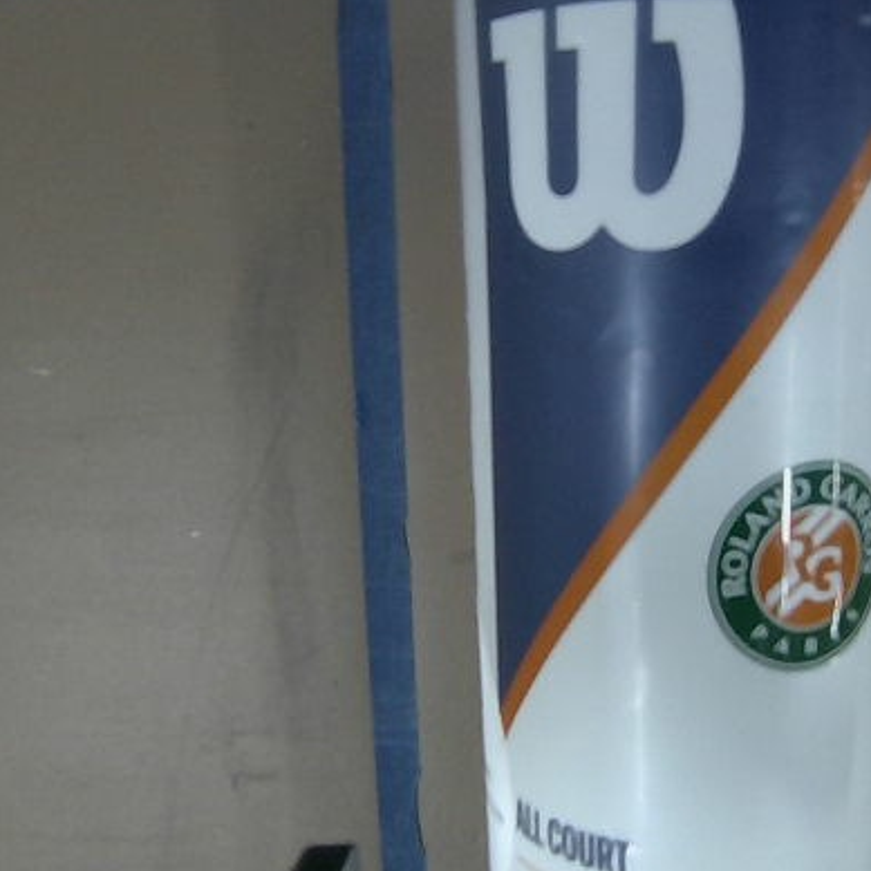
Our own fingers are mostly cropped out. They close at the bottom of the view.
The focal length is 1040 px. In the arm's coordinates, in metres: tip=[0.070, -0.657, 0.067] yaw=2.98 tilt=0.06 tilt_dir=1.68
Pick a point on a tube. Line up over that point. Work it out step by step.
Tube: at (695, 124)
Where the gripper would land: (670, 861)
Offset right in the image ≈ 0.004 m
Offset up in the image ≈ 0.107 m
Image right, in the arm's axes = (cos(yaw), sin(yaw)) = (cos(2.98), sin(2.98)) = (-0.987, 0.161)
Image up, in the arm's axes = (-sin(yaw), cos(yaw)) = (-0.161, -0.987)
Move = offset right × image right + offset up × image up = 0.004 × (-0.987, 0.161) + 0.107 × (-0.161, -0.987) = (-0.021, -0.105) m
New position = tip + move = (0.070, -0.657) + (-0.021, -0.105) = (0.049, -0.762) m
Distance to move = √((-0.021)² + (-0.105)²) = 0.107 m
Already lined up (within 0.02 m)? 0.107 ≥ 0.02, so no
